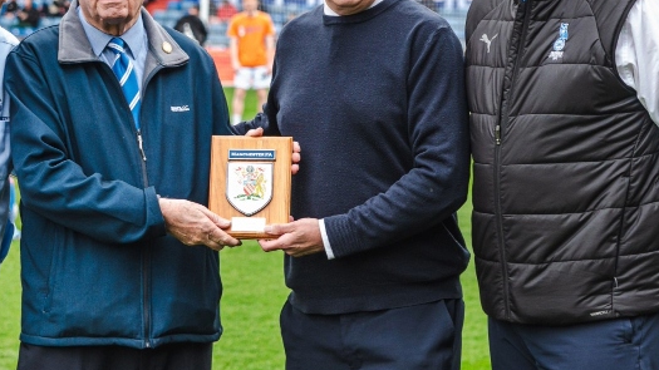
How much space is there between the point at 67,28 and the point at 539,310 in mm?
1489

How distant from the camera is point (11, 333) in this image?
23.3 ft

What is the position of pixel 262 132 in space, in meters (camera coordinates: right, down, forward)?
(-0.20, -0.16, 3.90)

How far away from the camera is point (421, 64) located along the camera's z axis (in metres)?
3.54

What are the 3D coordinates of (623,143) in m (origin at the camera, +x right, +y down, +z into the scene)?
(0.75, -0.11, 3.35)

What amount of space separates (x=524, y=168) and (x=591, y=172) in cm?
17

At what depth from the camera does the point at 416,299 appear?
11.9 feet

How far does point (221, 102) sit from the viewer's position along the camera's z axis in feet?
12.5

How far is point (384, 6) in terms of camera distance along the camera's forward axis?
11.9 ft

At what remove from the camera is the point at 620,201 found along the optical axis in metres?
3.35

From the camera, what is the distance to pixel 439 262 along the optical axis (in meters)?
3.68

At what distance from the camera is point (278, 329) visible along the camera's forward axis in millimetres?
7224

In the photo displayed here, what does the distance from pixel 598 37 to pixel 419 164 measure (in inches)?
23.0

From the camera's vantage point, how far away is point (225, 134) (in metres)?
3.77

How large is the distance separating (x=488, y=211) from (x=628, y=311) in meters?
0.45

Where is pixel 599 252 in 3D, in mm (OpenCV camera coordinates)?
(692, 174, 3362)

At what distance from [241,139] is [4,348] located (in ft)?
12.0

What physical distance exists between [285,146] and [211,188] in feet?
0.83
